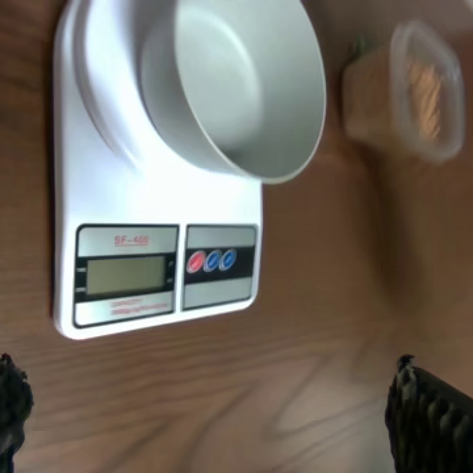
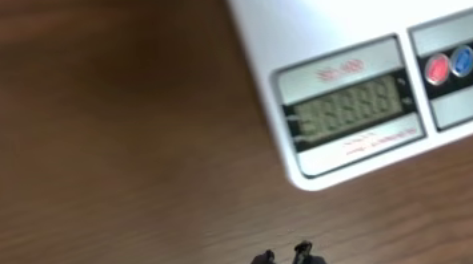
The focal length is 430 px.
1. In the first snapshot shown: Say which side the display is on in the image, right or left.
Left.
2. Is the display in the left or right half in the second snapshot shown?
Right.
